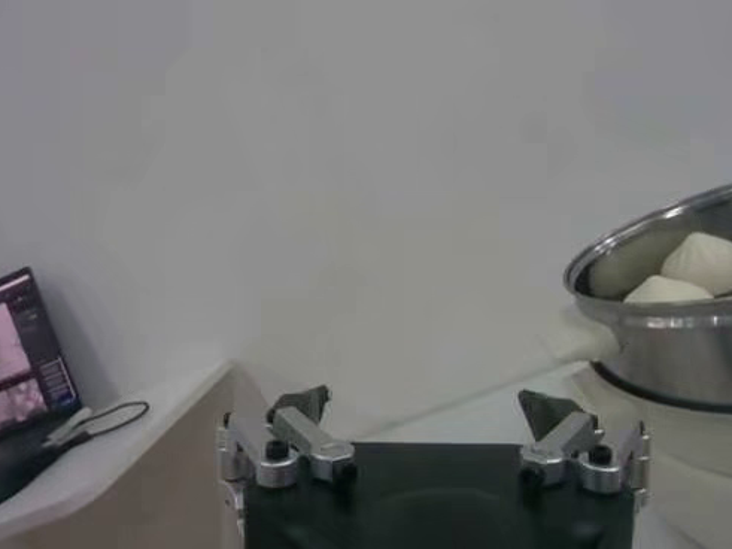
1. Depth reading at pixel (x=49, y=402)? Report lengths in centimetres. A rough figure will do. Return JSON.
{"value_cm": 81}
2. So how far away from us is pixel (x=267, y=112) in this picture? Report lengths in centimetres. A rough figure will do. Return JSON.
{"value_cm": 73}
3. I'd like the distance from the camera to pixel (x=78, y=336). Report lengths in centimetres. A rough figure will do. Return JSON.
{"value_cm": 84}
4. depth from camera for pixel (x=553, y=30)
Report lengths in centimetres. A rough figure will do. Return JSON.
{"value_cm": 64}
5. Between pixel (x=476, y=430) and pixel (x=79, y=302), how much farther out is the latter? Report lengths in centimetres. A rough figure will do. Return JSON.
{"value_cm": 16}
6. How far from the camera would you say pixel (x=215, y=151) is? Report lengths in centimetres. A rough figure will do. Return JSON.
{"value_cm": 75}
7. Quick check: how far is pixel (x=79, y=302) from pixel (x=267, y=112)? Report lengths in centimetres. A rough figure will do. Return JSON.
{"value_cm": 44}
